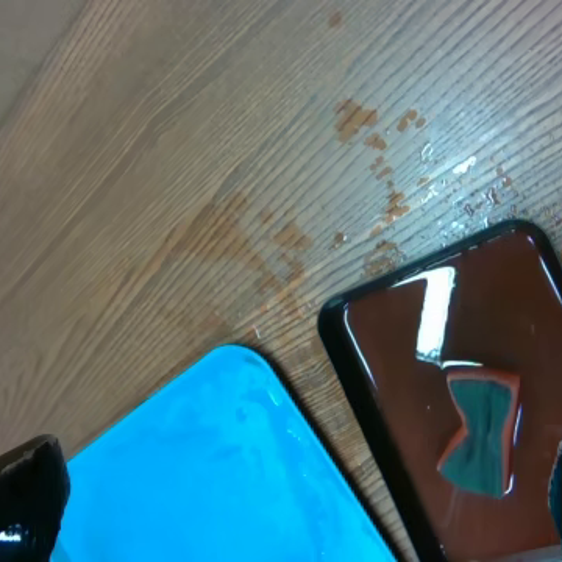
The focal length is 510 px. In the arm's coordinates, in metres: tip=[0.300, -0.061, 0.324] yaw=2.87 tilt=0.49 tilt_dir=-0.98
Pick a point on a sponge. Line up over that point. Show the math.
Sponge: at (475, 462)
Where the gripper would land: (467, 279)
Offset right in the picture ≈ 0.013 m
Offset up in the picture ≈ -0.150 m
Picture right, in the arm's axes = (cos(yaw), sin(yaw)) = (cos(2.87), sin(2.87)) = (-0.963, 0.268)
Picture up, in the arm's axes = (-sin(yaw), cos(yaw)) = (-0.268, -0.963)
Move = offset right * picture right + offset up * picture up = 0.013 * (-0.963, 0.268) + (-0.150) * (-0.268, -0.963) = (0.028, 0.148) m
Target = tip + move = (0.300, -0.061) + (0.028, 0.148) = (0.328, 0.087) m
Length of the move = sqrt(0.028^2 + 0.148^2) = 0.151 m
Already lined up (within 0.02 m)? 0.151 >= 0.02, so no
